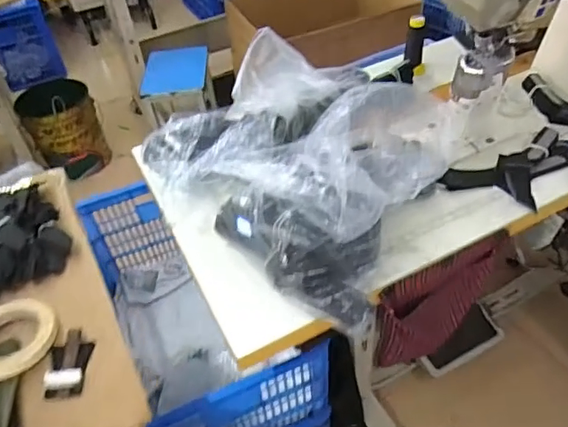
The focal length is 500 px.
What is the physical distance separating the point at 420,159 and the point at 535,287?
3.450 ft

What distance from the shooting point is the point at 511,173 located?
0.858 m

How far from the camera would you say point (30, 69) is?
2.335 m

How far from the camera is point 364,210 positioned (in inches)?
25.52

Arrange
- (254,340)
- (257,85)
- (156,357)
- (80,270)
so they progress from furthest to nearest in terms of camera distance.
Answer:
1. (156,357)
2. (257,85)
3. (80,270)
4. (254,340)

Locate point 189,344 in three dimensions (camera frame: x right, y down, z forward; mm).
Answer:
(-223, 311, 1180)

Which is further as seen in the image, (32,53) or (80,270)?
(32,53)

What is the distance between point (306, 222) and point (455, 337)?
35.95 inches

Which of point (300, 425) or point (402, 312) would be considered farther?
point (300, 425)

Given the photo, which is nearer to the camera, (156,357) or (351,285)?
(351,285)

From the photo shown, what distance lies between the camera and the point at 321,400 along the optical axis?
1.006 meters

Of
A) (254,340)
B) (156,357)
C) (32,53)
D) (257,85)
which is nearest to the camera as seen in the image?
(254,340)

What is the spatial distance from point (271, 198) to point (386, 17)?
1.089 m

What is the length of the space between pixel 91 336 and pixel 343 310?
13.37 inches

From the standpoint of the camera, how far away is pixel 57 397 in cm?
61.0

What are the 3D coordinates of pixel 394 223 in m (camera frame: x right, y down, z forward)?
(0.178, 0.016, 0.804)

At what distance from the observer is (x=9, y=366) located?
0.634 meters

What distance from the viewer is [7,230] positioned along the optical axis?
73.9 cm

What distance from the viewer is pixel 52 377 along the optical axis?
619 millimetres

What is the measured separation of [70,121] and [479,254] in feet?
5.090

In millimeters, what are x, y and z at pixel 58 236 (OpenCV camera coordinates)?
(-352, 35, 776)

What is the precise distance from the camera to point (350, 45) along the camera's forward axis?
63.32 inches

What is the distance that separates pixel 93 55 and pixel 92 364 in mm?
2407
